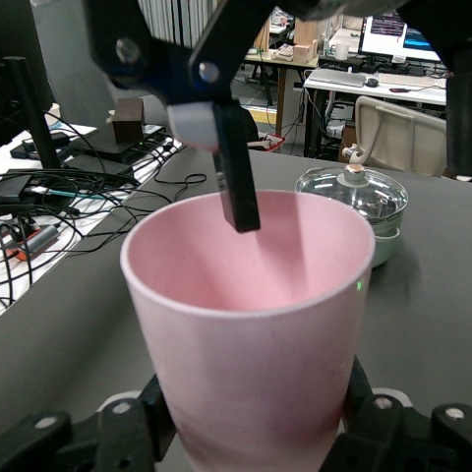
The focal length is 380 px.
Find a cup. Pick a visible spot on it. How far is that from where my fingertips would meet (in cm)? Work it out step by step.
Where the fingertips would meet: pixel (264, 384), depth ≈ 16.4 cm
Cup: pixel (249, 315), depth ≈ 8.0 cm
Ahead = object depth − fingertip depth = 8.0 − 16.4 = -8.4 cm
Right of the fingertips ≈ 0.2 cm
Down from the fingertips ≈ -4.6 cm
Distance = √(ahead² + right² + down²) = √((-8.4)² + 0.2² + (-4.6)²) = 9.6 cm
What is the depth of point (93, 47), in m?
0.108
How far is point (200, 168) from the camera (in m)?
1.145
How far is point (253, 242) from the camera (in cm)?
14.6
